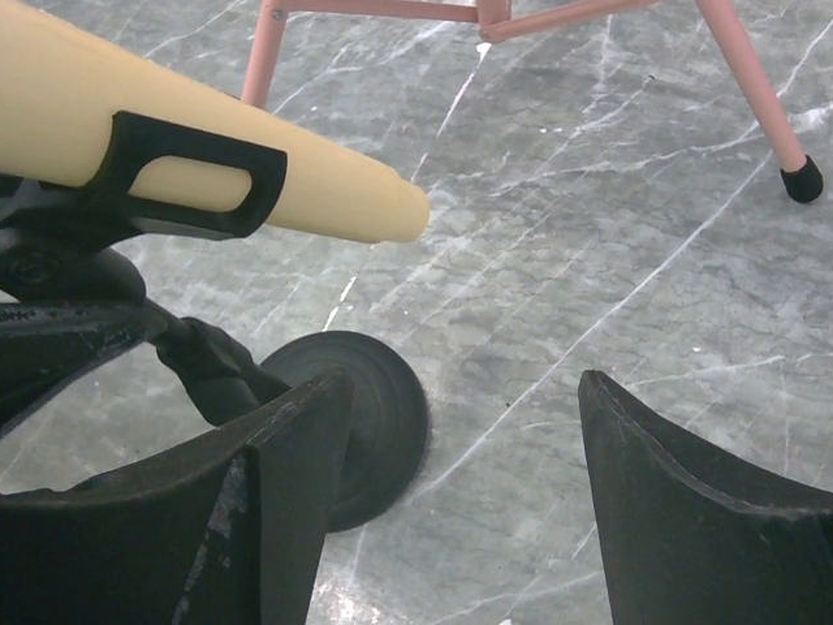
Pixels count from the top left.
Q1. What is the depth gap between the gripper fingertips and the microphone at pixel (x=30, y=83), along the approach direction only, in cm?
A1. 2.3 cm

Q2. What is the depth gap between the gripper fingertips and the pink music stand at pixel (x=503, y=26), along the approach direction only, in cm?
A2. 28.1 cm

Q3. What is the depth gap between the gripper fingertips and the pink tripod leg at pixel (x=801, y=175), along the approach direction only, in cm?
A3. 19.1 cm

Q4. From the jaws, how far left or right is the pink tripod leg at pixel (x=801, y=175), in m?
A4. right 0.190 m

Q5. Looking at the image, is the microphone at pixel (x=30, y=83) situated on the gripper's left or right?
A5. left

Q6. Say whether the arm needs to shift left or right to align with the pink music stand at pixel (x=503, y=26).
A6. right

